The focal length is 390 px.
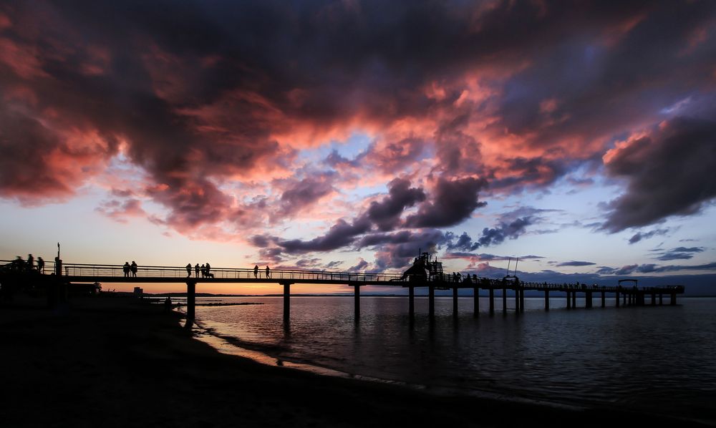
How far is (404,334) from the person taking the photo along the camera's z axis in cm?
3994

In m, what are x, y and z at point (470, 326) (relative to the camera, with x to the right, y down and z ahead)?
(14.40, 14.49, 50.47)

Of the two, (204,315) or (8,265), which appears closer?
(8,265)

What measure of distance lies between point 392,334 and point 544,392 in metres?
23.9

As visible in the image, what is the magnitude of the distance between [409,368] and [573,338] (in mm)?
25068

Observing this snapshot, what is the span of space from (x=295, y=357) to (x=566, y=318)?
61.5 m

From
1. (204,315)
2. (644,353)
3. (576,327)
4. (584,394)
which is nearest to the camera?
(584,394)

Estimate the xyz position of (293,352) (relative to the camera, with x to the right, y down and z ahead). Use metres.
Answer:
(-4.43, 9.46, 26.83)

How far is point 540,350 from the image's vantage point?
98.2ft

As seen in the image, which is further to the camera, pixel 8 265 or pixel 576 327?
pixel 576 327

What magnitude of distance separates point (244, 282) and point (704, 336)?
175ft

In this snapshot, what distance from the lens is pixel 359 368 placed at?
21.1 m

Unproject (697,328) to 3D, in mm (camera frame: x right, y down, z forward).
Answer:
(45474, 15381, 52562)

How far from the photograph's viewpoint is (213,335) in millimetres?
35625

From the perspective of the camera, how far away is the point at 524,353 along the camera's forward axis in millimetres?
27969

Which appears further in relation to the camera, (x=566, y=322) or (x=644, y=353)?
(x=566, y=322)

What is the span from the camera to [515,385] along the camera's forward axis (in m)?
18.0

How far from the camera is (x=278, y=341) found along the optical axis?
109ft

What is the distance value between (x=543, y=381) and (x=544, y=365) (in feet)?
15.9

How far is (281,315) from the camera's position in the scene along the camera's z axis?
7350 centimetres

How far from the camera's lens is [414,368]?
21.6 m

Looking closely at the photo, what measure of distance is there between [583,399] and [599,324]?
4959 centimetres

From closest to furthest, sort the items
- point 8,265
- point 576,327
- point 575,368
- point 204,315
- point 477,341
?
point 575,368, point 477,341, point 8,265, point 576,327, point 204,315
